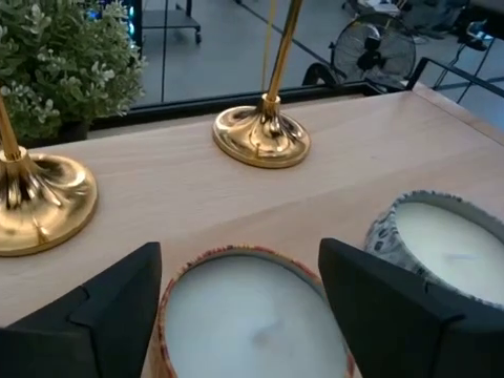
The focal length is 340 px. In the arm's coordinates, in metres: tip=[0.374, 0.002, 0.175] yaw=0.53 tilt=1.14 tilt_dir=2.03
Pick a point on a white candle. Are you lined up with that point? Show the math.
White candle: pixel (255, 319)
Where the gripper would land if it went straight down: (231, 269)
Gap right in the picture ≈ 0.008 m
Gap up in the picture ≈ -0.015 m
Picture right, in the arm's axes = (cos(yaw), sin(yaw)) = (cos(0.53), sin(0.53)) = (0.863, 0.506)
Picture up, in the arm's axes = (-sin(yaw), cos(yaw)) = (-0.506, 0.863)
Move = gap right × picture right + gap up × picture up = 0.008 × (0.863, 0.506) + (-0.015) × (-0.506, 0.863) = (0.014, -0.009) m
Target = tip + move = (0.374, 0.002) + (0.014, -0.009) = (0.388, -0.007) m
Length of the move = √(0.014² + (-0.009)²) = 0.017 m
Lined up (within 0.02 m)? 0.017 < 0.02, so yes
